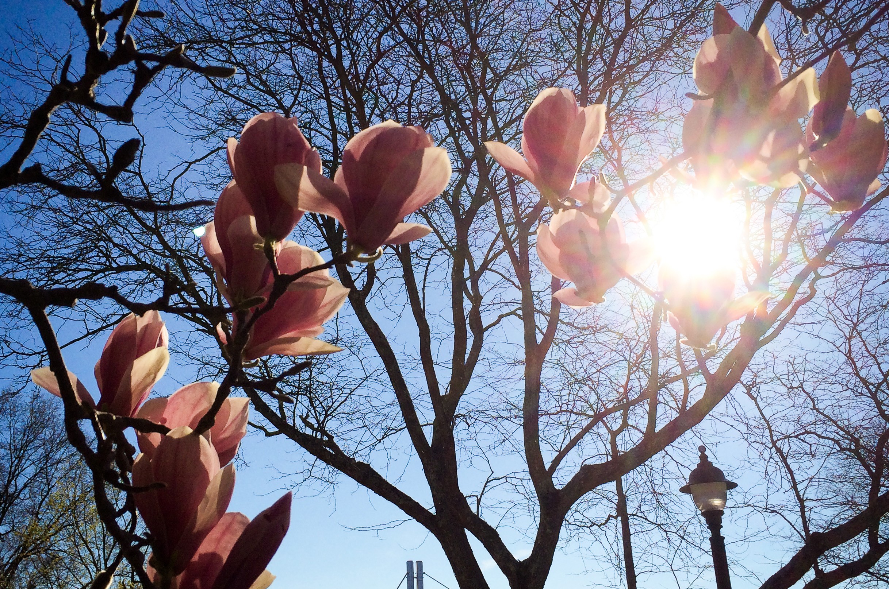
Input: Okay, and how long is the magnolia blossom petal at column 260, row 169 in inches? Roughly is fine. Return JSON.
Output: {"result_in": 3}
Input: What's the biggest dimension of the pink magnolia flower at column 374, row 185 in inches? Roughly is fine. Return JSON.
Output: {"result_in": 5}
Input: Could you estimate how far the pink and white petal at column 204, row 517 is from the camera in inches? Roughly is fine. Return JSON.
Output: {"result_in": 24}
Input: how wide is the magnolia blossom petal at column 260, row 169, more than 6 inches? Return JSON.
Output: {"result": false}
